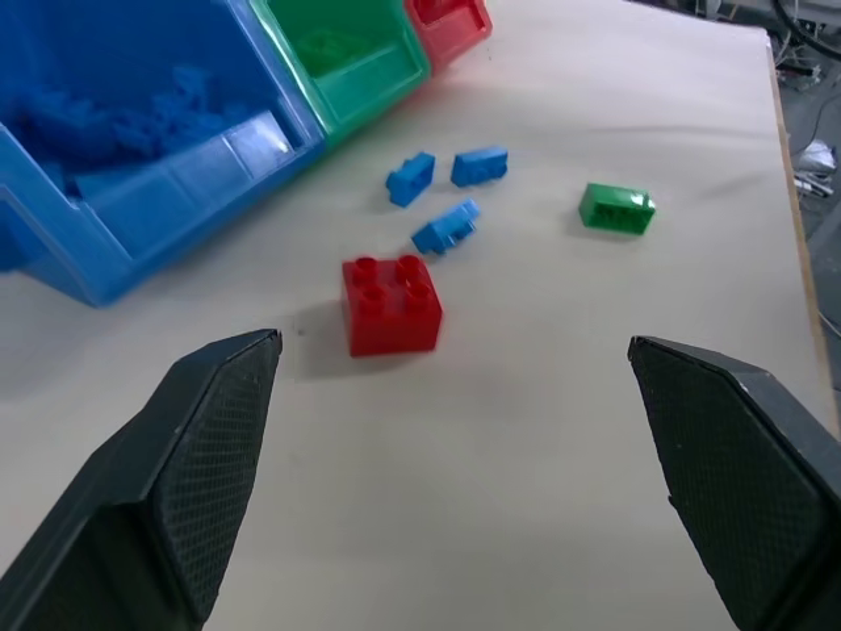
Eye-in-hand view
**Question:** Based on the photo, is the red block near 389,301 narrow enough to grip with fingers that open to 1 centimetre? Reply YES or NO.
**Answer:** NO

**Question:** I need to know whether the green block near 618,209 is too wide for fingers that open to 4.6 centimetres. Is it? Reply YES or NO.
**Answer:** NO

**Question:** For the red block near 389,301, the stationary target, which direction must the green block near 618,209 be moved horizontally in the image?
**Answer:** left

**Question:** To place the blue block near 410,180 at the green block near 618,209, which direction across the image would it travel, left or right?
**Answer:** right

